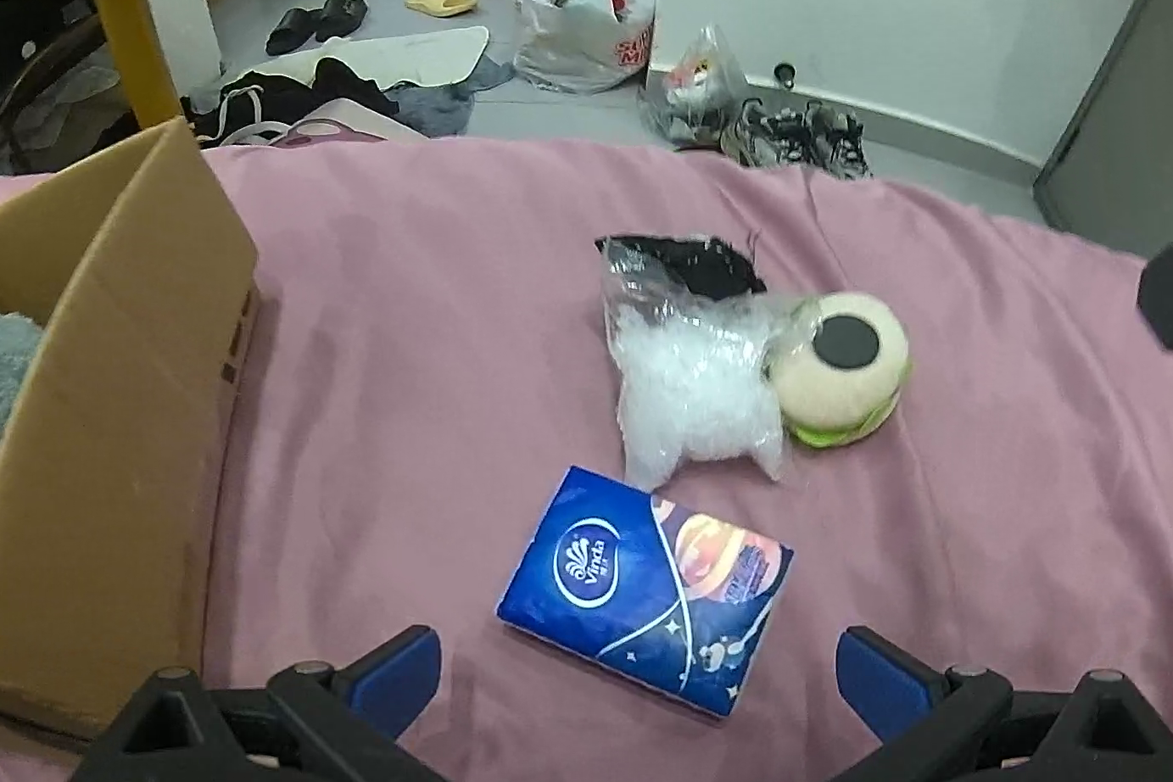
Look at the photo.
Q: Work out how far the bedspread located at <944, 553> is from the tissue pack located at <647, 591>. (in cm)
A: 10.7 cm
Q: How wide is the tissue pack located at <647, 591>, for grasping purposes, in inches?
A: 2.7 in
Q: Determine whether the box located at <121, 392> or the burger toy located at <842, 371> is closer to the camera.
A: the box
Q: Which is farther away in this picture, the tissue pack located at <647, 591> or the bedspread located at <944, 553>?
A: the bedspread
